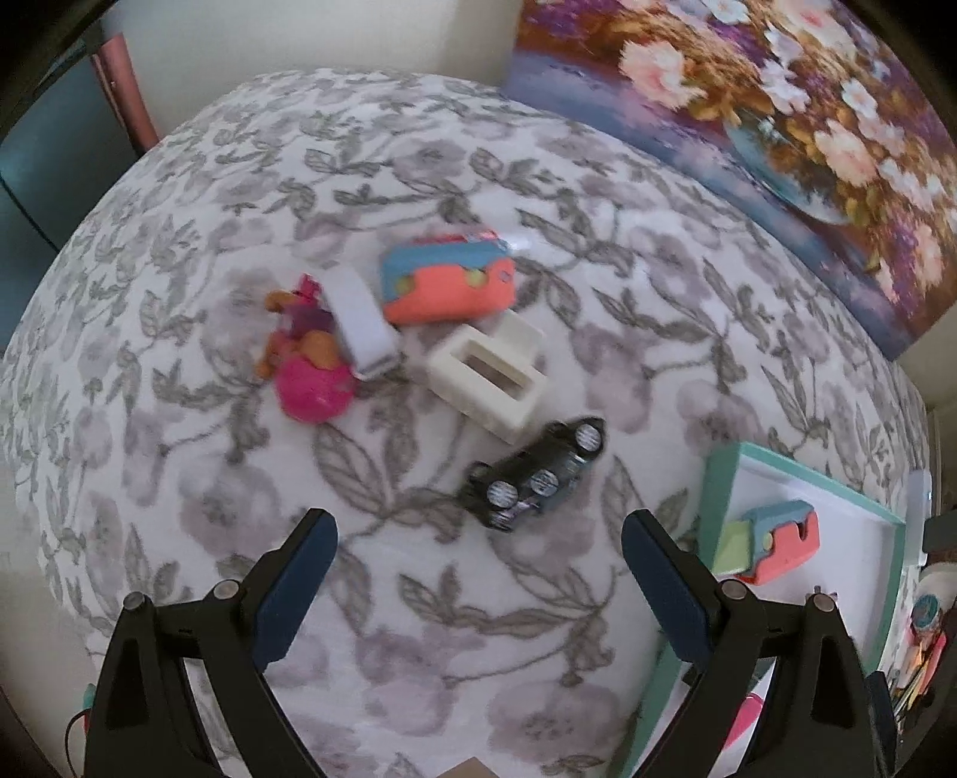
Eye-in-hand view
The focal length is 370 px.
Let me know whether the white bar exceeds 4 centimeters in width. Nope
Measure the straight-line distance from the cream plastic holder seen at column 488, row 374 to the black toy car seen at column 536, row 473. 5.3 centimeters
